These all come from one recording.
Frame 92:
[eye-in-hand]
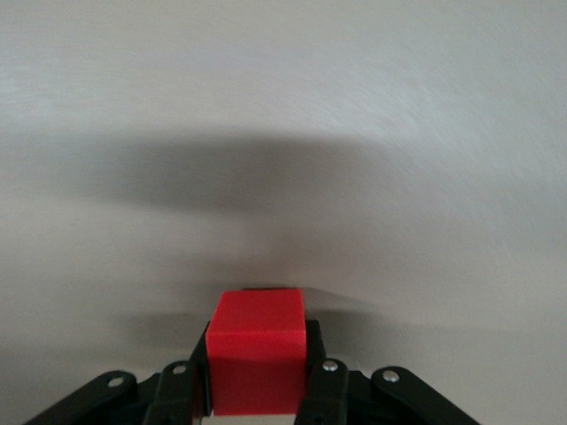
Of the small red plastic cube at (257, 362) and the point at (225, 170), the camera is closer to the small red plastic cube at (257, 362).
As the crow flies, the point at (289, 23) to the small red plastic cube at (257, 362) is 12.8 centimetres.
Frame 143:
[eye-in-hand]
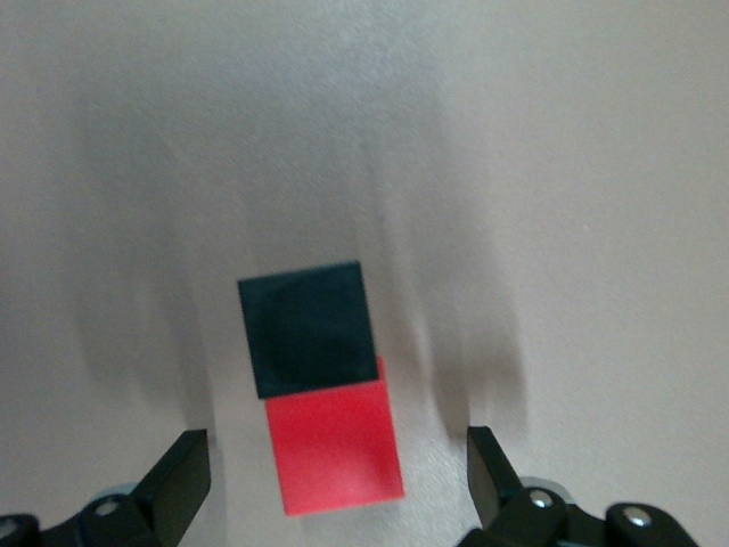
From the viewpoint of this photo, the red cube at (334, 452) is 14.4 centimetres away.
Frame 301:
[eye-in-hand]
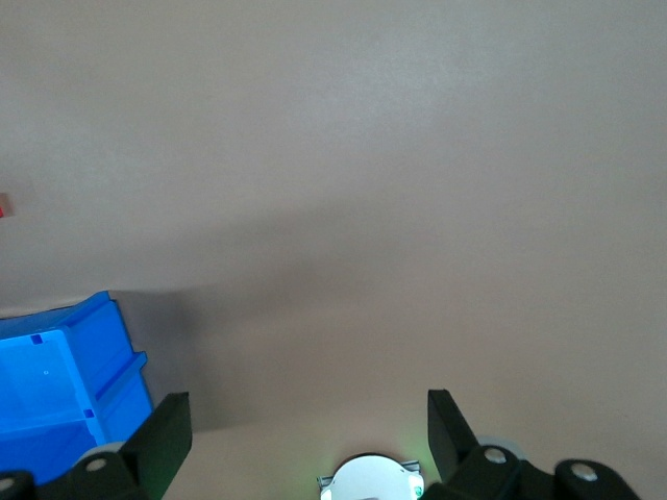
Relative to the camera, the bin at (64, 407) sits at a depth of 69.0 centimetres.
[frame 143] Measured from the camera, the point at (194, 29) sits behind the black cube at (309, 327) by 2.8 centimetres.
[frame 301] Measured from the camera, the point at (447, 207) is 59.8 centimetres away.
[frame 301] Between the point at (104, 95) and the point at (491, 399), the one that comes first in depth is the point at (104, 95).
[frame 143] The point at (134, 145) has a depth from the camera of 15.9 centimetres.
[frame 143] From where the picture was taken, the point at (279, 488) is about 16.0 centimetres away.
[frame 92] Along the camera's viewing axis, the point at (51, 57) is 14.3 centimetres out.
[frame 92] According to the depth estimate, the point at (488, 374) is 15.5 centimetres from the camera.
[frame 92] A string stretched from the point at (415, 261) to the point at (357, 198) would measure 3.7 centimetres.
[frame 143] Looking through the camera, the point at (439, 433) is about 16.1 centimetres away.
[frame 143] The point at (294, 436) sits 14.3 centimetres from the camera.
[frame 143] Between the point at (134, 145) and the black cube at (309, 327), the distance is 9.6 centimetres.
